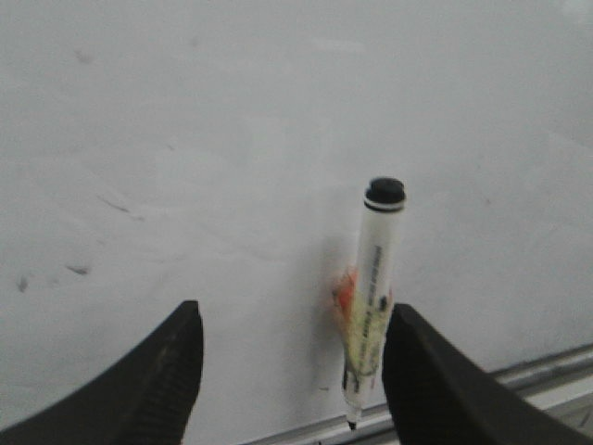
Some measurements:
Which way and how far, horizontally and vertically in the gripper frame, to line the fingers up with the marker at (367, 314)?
1.4 inches right, 2.0 inches down
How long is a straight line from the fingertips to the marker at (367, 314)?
around 4.1 inches
